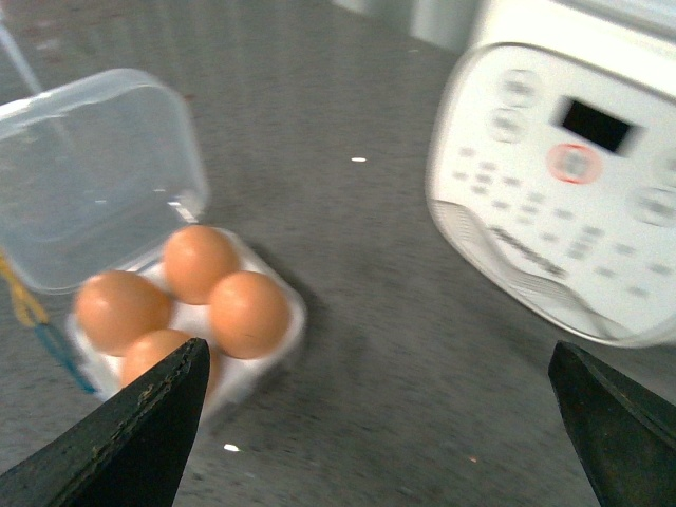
If an object at the centre and the white kitchen machine at pixel x=552, y=168 were listed from left to right, would the white kitchen machine at pixel x=552, y=168 be listed after or before the centre object?
after
Is the strip of image to the left of the white kitchen machine at pixel x=552, y=168 wider than the strip to its right?
yes
